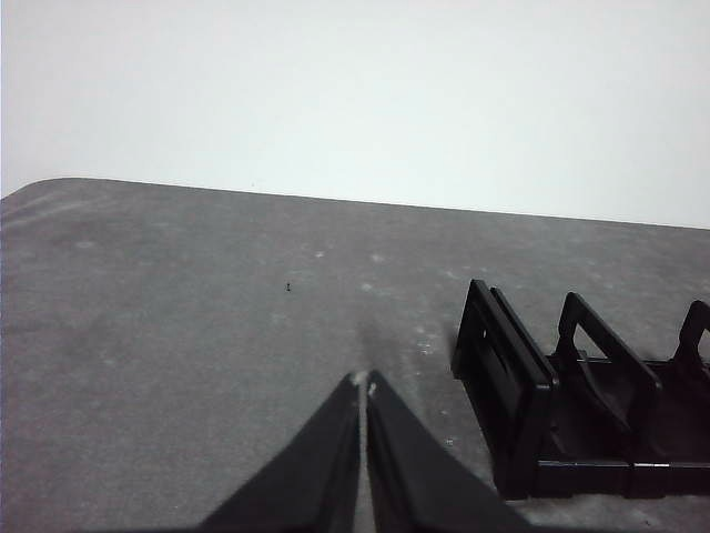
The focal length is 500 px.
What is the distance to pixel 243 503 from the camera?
0.236 feet

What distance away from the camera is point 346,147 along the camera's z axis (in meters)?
0.69

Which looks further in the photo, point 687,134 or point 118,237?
point 687,134

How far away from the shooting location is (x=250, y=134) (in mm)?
684

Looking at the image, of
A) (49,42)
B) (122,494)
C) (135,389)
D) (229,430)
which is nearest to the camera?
(122,494)

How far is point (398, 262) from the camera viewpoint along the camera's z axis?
0.56 metres

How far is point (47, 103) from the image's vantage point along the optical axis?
659 mm

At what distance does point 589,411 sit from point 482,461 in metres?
0.09

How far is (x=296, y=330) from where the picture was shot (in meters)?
0.41

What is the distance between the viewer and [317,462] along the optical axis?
0.08 metres

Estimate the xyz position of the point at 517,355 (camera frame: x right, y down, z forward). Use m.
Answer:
(0.084, 0.048, 0.274)

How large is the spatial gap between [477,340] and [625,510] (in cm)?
12.6

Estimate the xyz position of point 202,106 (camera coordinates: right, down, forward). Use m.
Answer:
(-0.212, -0.212, 0.666)

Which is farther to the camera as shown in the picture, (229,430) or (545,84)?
(545,84)

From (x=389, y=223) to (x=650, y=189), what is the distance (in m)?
0.39

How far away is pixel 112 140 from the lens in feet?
2.24

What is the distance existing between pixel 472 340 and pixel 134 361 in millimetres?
238
